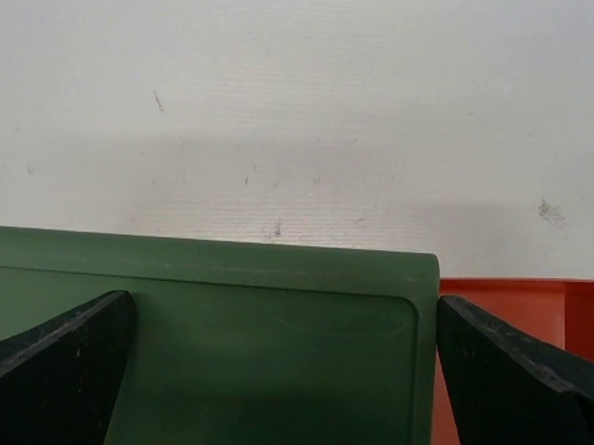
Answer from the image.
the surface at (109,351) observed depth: 13.1 centimeters
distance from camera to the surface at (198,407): 14.5 centimeters
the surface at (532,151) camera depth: 37.4 centimeters
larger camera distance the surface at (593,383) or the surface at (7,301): The surface at (7,301)
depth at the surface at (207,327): 14.8 centimeters
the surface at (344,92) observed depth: 39.1 centimeters
